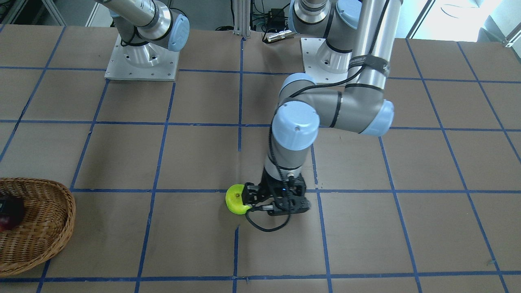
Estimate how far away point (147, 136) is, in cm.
93.8
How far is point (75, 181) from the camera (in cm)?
83.8
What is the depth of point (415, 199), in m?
0.865
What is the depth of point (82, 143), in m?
0.908
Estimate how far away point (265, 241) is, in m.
0.783
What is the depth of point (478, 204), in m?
0.867
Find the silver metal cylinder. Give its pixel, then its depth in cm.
(281, 35), 117.8 cm
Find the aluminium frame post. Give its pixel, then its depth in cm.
(241, 8), 108.8 cm
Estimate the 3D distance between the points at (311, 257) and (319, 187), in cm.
20.7
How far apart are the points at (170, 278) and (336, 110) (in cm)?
58.3
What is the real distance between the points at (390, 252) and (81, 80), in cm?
117.9
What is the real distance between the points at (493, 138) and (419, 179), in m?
0.346
